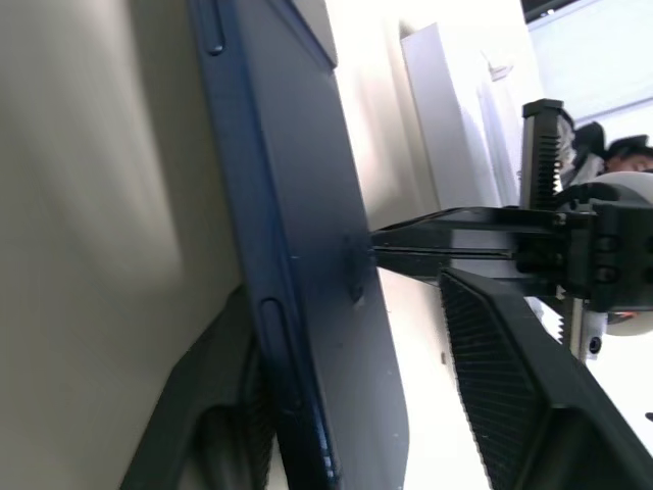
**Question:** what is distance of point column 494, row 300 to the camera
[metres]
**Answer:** Looks like 0.074 m.

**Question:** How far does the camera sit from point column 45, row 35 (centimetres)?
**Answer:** Somewhere near 7.3 cm.

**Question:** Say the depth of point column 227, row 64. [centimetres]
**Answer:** It's 6.7 cm away.

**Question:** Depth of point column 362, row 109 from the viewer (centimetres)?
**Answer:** Close to 17.3 cm.

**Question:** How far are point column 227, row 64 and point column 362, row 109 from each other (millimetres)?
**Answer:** Around 114 mm, point to point.

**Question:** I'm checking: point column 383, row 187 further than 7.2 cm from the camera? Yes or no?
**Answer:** yes

